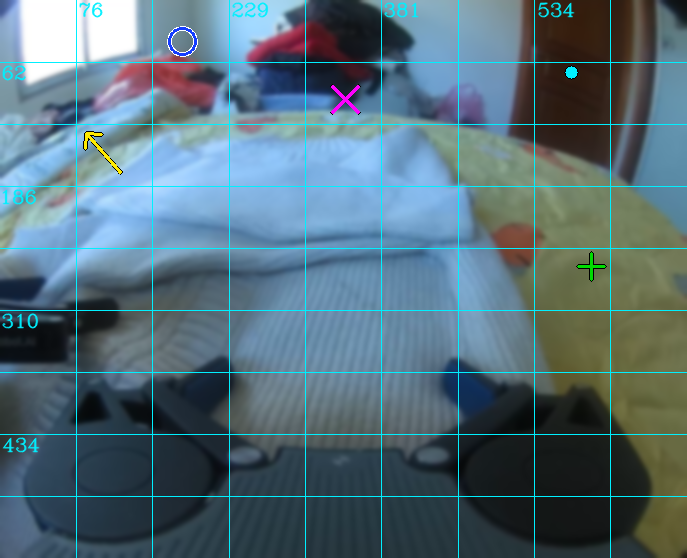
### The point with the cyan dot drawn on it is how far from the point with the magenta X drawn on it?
about 157.4 cm

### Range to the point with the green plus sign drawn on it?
about 21.1 cm

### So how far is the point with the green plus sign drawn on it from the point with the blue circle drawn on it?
about 304.9 cm

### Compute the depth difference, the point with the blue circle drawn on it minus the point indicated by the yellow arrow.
about 142.3 cm

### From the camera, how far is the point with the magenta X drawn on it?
about 149.6 cm

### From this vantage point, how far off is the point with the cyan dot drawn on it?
about 132.6 cm

